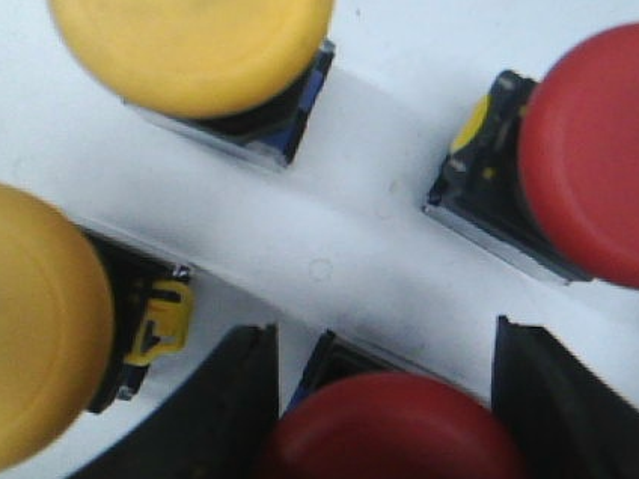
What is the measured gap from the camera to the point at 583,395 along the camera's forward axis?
9.7cm

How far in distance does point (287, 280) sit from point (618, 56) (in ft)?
0.314

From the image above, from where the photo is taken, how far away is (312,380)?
15.6 cm

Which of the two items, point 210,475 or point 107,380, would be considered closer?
point 210,475

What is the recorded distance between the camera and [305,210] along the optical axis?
175 mm

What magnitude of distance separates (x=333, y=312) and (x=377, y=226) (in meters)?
0.023

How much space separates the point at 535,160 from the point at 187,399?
5.7 cm

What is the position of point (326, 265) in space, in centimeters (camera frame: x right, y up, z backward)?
(0.2, -0.6, -17.5)

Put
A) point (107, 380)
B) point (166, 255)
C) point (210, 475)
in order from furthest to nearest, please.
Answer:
1. point (166, 255)
2. point (107, 380)
3. point (210, 475)

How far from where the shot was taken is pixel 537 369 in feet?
0.348

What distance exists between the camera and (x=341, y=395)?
0.337 ft

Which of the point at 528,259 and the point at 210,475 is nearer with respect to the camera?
the point at 210,475

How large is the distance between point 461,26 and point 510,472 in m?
0.115

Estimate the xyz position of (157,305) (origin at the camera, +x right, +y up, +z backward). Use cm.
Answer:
(-2.9, -1.2, -13.9)

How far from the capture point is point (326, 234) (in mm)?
175

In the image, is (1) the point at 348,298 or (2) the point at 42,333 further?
(1) the point at 348,298

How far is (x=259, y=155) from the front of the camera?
0.518 ft

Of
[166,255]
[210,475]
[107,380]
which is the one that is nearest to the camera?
[210,475]

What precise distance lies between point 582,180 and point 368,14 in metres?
0.092

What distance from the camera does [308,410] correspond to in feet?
0.337

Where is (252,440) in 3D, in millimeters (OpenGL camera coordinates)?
(-9, -29, -109)

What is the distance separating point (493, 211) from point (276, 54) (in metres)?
0.056

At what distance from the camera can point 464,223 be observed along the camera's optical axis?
0.156 metres
